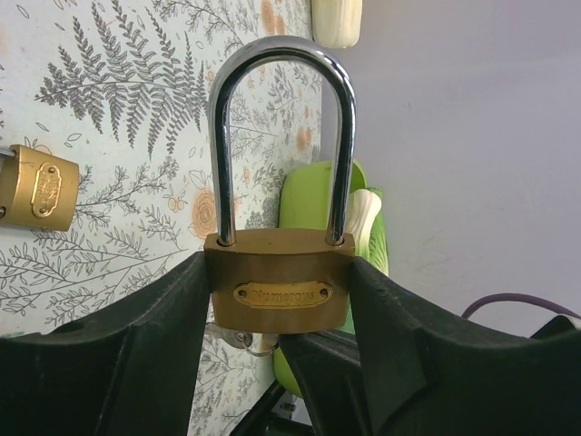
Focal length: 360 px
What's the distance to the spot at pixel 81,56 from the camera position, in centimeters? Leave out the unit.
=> 19.6
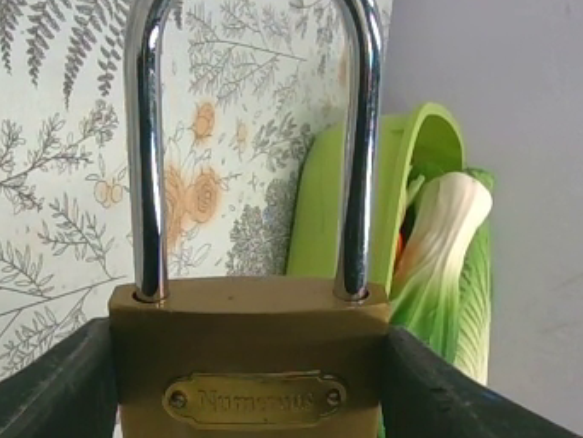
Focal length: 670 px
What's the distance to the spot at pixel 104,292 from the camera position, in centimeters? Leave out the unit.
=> 28.0
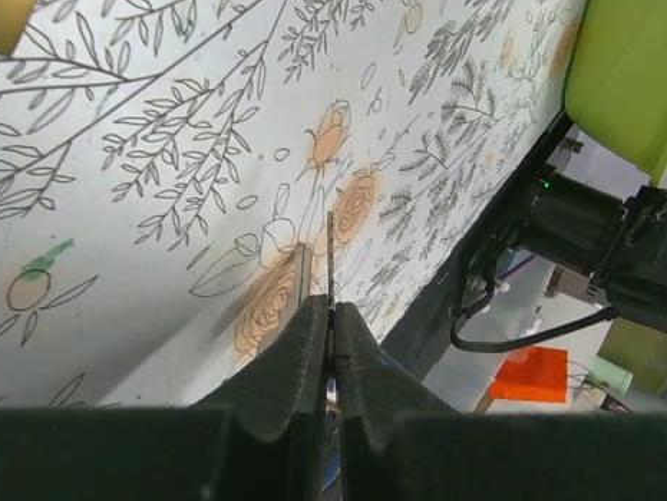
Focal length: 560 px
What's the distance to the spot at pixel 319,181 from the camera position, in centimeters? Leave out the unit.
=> 16.8
